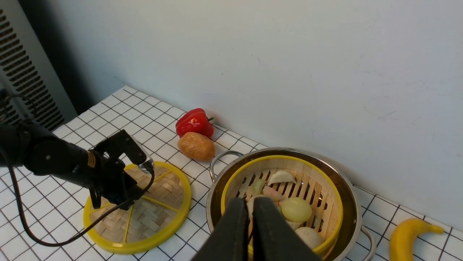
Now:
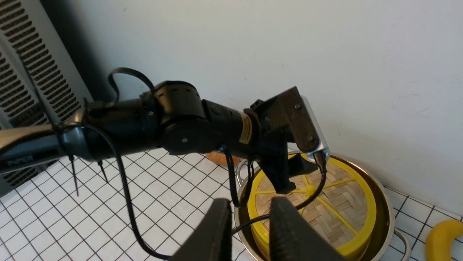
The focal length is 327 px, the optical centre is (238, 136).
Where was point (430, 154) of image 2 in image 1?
[397, 155]
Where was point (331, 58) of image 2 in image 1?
[306, 57]
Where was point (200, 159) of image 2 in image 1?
[173, 153]
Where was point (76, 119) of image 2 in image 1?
moved
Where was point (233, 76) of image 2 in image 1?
[209, 71]
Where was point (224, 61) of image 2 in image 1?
[201, 56]
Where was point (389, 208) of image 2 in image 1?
[357, 206]
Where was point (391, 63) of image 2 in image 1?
[363, 65]
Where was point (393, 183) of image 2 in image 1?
[362, 182]
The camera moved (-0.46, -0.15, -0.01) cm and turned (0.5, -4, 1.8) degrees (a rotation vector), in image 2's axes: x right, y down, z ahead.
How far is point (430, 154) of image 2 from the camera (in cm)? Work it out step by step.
Match in image 1: (397, 155)
Lens distortion: small
Without the rotation = (397, 155) rotated by (-0.5, 4, -1.8) degrees = (427, 153)
Shift in x = 427 − 430 = -3 px, too small to triangulate
Depth ≈ 58.3 cm
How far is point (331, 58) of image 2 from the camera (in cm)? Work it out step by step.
Match in image 1: (306, 57)
Lens distortion: small
Without the rotation = (306, 57) rotated by (-0.5, 4, -1.8) degrees = (328, 56)
Shift in x = 328 − 331 = -3 px, too small to triangulate
Depth ≈ 58.2 cm
